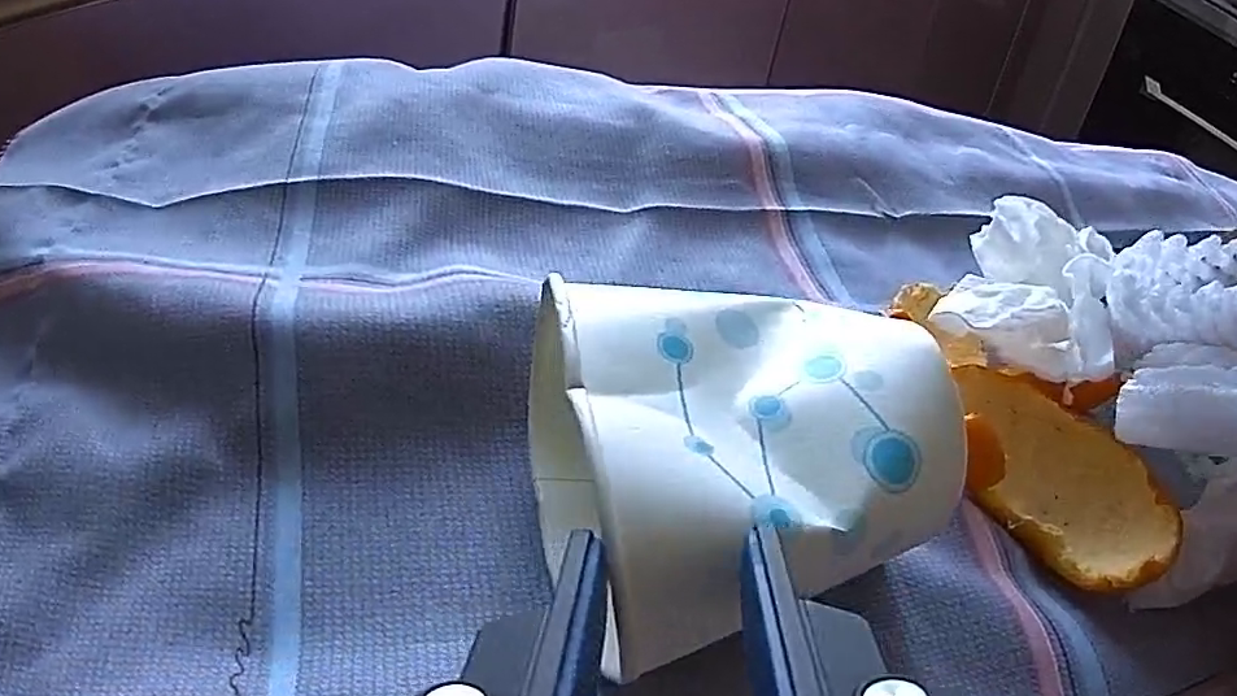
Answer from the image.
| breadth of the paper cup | 86 millimeters. |
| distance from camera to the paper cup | 137 millimeters. |
